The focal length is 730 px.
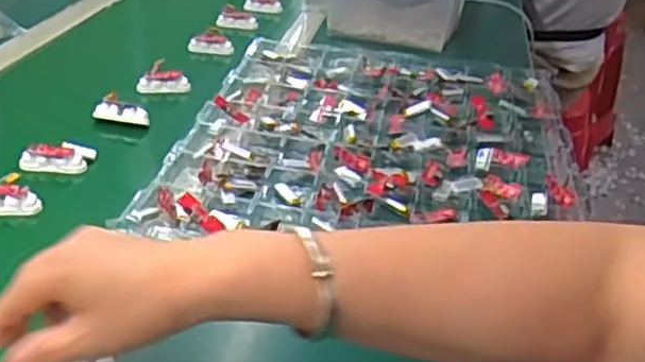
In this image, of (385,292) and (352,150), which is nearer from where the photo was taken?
(385,292)

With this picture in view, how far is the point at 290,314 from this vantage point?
1.233 feet

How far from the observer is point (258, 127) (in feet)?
2.446

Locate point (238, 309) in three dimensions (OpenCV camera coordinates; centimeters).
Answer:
(-4.3, 6.5, 37.2)

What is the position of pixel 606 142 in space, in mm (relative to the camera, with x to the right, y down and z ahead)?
(949, -130, 2587)

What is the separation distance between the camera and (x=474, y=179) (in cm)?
69.3

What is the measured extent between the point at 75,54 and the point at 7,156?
175 mm

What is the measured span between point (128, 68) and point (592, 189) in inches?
66.39

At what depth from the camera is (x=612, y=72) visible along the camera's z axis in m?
2.558

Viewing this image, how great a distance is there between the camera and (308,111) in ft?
2.606

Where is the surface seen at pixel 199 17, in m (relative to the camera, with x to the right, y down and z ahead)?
(-0.216, -0.287, 1.266)

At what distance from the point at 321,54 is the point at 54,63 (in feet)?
1.218

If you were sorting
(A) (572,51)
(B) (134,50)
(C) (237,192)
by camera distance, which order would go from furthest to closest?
(A) (572,51) > (B) (134,50) > (C) (237,192)

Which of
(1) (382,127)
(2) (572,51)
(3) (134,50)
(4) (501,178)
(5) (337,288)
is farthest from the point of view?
(2) (572,51)

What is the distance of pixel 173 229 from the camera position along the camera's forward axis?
0.564 m

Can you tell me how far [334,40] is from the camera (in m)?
1.009

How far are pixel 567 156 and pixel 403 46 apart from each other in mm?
348

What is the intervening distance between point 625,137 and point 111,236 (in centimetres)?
264.4

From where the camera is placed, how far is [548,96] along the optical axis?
88.2 cm

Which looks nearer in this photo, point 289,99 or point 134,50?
point 289,99

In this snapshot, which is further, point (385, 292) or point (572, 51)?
point (572, 51)

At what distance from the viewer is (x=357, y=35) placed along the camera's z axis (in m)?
1.035

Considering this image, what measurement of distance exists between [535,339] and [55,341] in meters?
0.242
